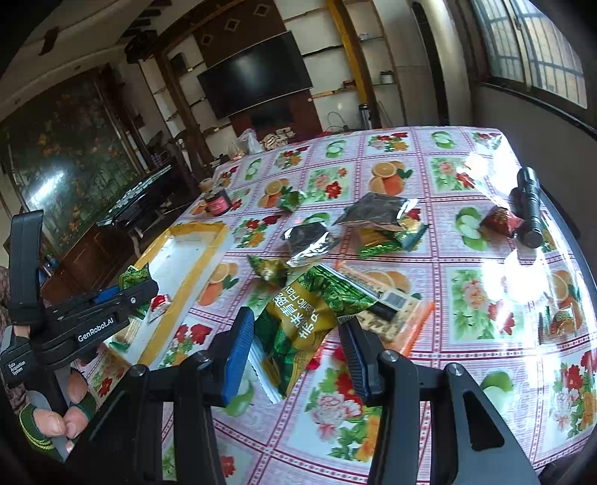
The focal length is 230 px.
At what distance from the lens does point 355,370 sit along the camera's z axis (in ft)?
0.24

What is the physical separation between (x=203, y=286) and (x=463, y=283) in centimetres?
35.7

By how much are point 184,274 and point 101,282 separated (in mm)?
2810

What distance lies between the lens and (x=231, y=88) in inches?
77.79

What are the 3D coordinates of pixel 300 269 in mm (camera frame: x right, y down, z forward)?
(7, 22, 299)

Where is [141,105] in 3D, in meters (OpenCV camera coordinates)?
(-2.294, -2.188, 2.314)

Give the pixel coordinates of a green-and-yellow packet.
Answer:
(299, 328)

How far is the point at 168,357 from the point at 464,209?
0.47m

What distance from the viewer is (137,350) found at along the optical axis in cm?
27.4

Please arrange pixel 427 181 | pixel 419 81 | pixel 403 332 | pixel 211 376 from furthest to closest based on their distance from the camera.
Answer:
1. pixel 419 81
2. pixel 427 181
3. pixel 403 332
4. pixel 211 376

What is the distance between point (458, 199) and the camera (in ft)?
0.93

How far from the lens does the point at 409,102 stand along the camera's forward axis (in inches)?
61.52

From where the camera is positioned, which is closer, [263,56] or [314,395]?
[314,395]

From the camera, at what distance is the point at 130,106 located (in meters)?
2.30

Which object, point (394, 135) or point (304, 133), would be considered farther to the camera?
point (304, 133)

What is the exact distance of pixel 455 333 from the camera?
0.17m

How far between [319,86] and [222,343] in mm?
2453

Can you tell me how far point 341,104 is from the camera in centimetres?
193.7
